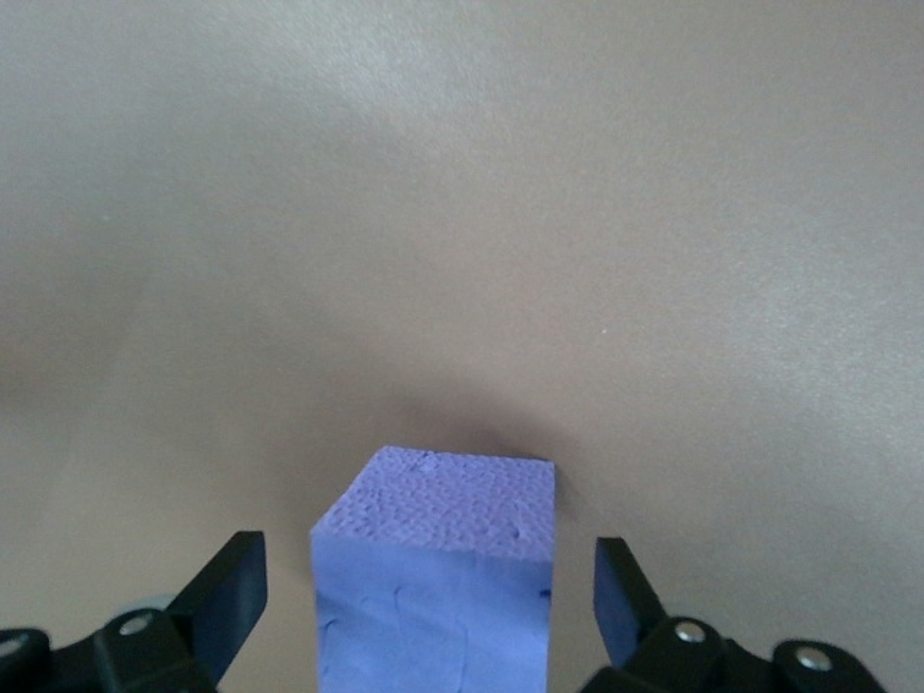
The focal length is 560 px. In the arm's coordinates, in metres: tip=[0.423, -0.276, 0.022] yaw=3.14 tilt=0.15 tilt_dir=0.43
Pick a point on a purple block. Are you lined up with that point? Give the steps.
Purple block: pixel (438, 576)
Going straight down, the gripper lands at: (431, 564)
Gap right in the image ≈ 0.009 m
Gap up in the image ≈ 0.016 m (measured in the arm's xy plane; from this camera angle, the point appears below the landing spot)
Image right, in the arm's axes = (cos(yaw), sin(yaw)) = (cos(3.14), sin(3.14)) = (-1.000, 0.002)
Image up, in the arm's axes = (-sin(yaw), cos(yaw)) = (-0.002, -1.000)
Move = gap right × image right + gap up × image up = 0.009 × (-1.000, 0.002) + 0.016 × (-0.002, -1.000) = (-0.009, -0.016) m
Target = tip + move = (0.423, -0.276) + (-0.009, -0.016) = (0.414, -0.292) m
Length of the move = √((-0.009)² + (-0.016)²) = 0.018 m
Lined up (within 0.02 m)? 0.018 < 0.02, so yes
